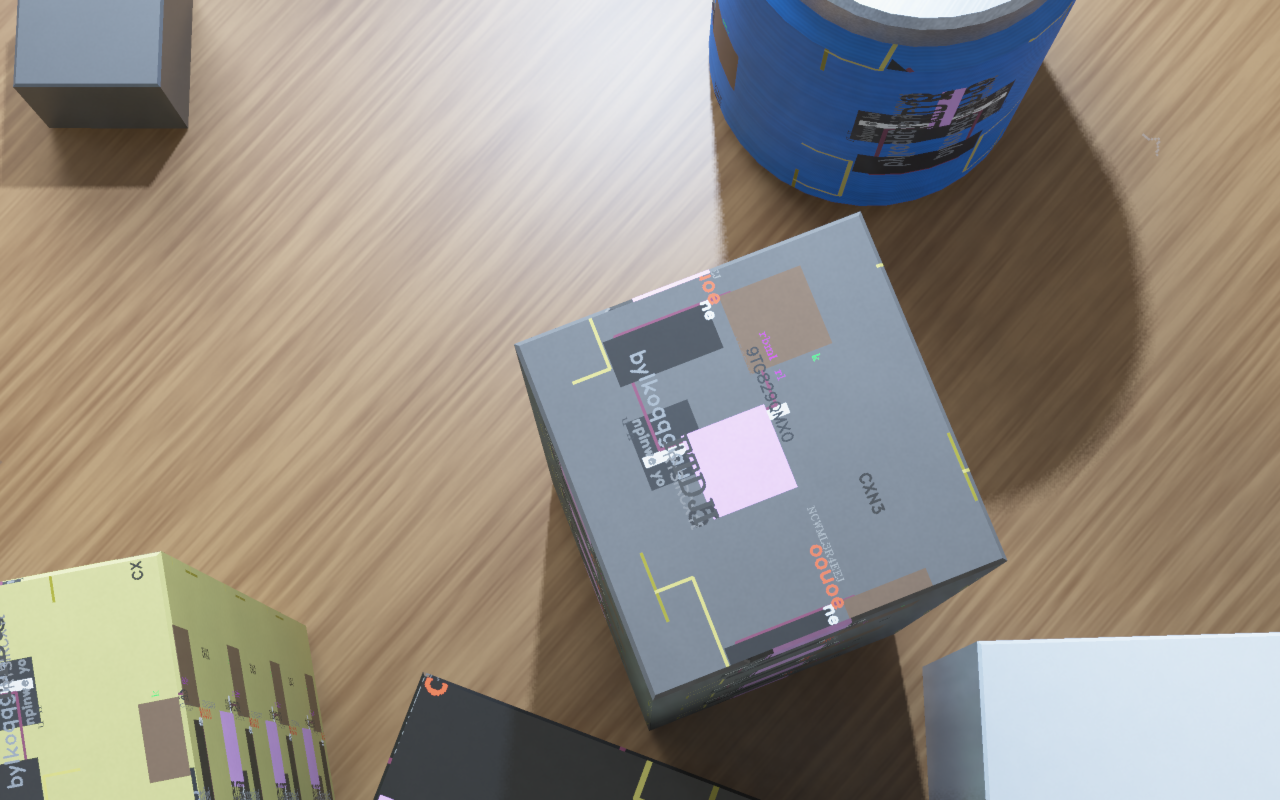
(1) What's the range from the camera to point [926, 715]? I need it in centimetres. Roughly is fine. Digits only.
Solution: 59
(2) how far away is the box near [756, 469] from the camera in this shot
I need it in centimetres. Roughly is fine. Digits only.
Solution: 41
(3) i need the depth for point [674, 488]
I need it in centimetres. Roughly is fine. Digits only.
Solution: 41
